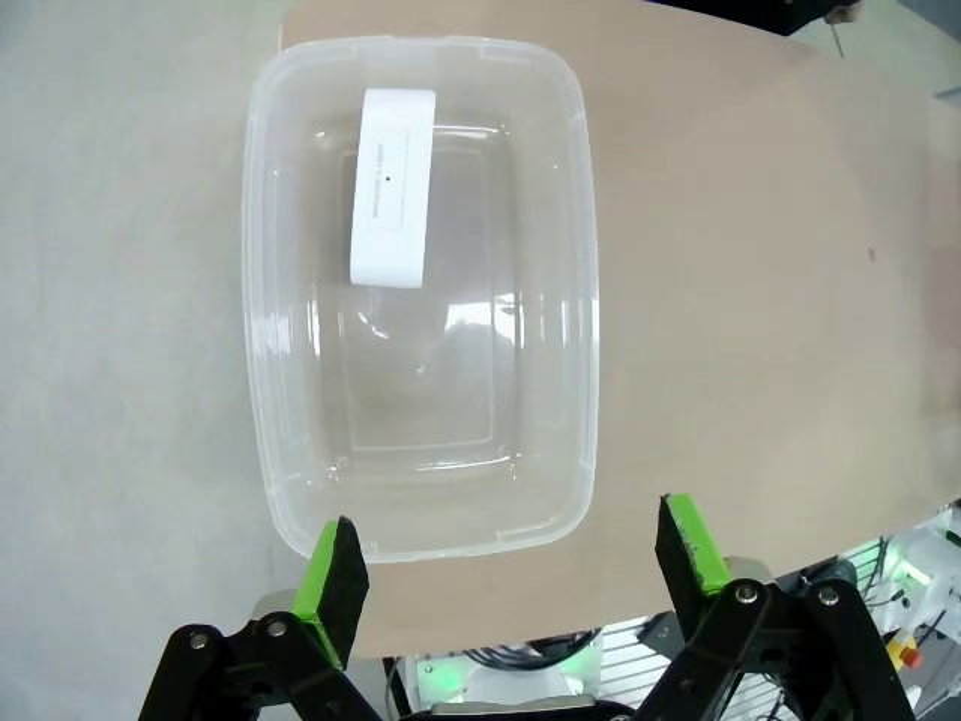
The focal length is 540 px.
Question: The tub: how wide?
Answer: 212 mm

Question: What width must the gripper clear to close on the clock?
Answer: 46 mm

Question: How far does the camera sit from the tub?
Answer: 338 mm

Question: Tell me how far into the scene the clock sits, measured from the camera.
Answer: 327 mm

